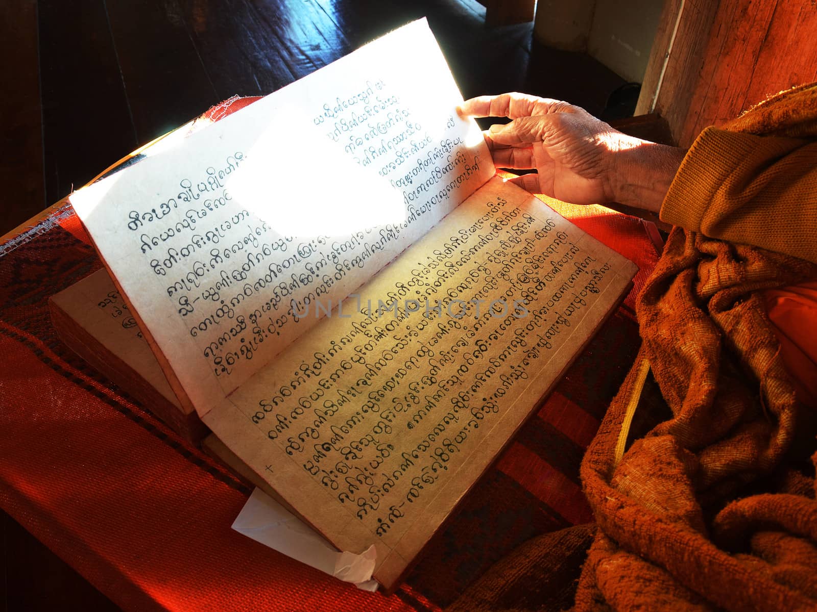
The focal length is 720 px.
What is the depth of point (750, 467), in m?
0.554
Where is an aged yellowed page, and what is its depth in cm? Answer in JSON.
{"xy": [423, 373], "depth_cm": 61.6}
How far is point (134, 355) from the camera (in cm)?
59.5
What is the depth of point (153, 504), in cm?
59.4
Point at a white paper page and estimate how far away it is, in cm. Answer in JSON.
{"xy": [283, 222], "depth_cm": 60.8}
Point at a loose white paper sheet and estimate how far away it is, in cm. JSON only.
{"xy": [302, 541], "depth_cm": 54.9}
